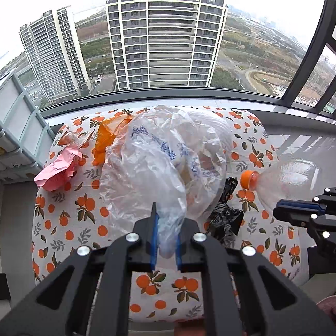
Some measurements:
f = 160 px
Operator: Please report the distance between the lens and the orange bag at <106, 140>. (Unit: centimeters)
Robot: Depth: 26.3 cm.
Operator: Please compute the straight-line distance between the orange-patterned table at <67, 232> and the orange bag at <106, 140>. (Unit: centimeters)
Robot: Somewhere around 20.5 cm.
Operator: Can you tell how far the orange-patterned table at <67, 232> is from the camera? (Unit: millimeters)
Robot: The camera is 256 mm from the orange-patterned table at <67, 232>.
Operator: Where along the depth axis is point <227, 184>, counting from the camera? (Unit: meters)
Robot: Looks like 0.283 m.
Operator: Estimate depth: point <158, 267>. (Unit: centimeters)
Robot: Point <158, 267> sits about 24.5 cm away.
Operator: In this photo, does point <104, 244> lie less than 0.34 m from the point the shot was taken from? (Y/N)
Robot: Y
